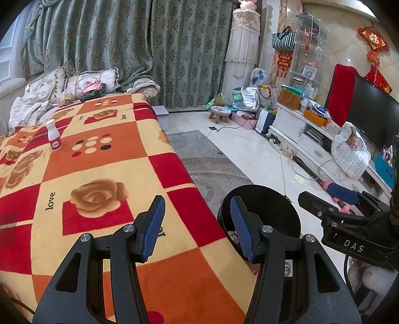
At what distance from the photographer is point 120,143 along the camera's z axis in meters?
0.431

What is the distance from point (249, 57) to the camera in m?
1.779

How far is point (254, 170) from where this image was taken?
121.3cm

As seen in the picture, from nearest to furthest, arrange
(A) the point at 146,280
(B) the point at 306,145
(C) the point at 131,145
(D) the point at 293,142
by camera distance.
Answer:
1. (A) the point at 146,280
2. (C) the point at 131,145
3. (B) the point at 306,145
4. (D) the point at 293,142

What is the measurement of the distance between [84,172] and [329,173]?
171.7 centimetres

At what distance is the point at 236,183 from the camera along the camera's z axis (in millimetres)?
1065

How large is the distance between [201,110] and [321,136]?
1707 mm

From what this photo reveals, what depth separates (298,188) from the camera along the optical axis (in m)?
1.089

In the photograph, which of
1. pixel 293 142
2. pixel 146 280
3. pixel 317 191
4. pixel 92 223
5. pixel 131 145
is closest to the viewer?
pixel 146 280

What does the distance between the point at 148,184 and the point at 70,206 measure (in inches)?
7.51

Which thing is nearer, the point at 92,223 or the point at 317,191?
the point at 92,223

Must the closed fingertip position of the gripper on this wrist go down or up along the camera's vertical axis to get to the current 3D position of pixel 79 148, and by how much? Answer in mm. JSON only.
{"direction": "up", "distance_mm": 81}

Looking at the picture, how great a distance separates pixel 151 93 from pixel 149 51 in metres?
0.863

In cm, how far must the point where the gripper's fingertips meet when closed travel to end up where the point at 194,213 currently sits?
15.8

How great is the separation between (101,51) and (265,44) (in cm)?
226.7

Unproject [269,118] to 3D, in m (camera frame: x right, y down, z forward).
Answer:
(0.870, -0.538, 1.674)

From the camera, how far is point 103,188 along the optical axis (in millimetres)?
291

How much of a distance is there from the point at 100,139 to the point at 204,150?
3.250 ft

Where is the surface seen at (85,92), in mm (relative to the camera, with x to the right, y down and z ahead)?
(-1009, -639, 1001)

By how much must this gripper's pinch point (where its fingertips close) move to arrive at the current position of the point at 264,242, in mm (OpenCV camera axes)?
(37, 8, -60)

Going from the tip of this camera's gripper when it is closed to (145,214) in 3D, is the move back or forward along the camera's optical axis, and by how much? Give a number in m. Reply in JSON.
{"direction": "back", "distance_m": 0.038}

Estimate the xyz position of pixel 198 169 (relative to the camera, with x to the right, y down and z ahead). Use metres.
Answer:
(0.008, 0.048, 1.134)

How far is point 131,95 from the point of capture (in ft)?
2.924

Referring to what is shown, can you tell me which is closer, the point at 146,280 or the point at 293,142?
the point at 146,280

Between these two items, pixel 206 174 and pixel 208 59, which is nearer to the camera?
pixel 206 174

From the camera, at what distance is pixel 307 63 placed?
3.965ft

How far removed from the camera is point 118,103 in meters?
0.747
